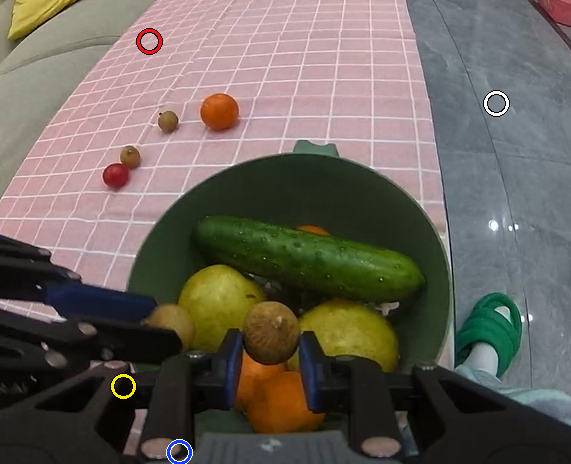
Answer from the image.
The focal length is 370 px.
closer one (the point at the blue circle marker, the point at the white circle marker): point at the blue circle marker
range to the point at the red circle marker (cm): 63
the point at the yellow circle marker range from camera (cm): 8
